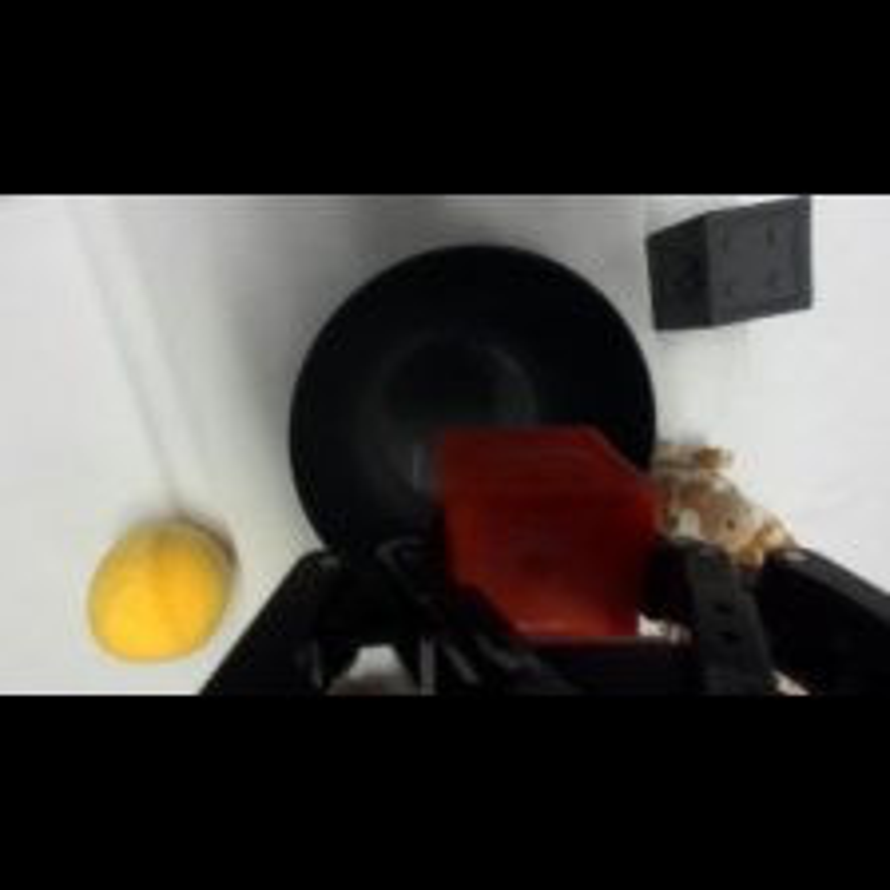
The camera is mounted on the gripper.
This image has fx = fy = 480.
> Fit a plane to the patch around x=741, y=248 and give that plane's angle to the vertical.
87°
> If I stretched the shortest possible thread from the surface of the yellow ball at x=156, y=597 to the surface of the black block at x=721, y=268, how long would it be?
277 mm
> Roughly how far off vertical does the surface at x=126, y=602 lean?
79°
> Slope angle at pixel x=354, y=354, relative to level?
61°
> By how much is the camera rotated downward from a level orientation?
79°
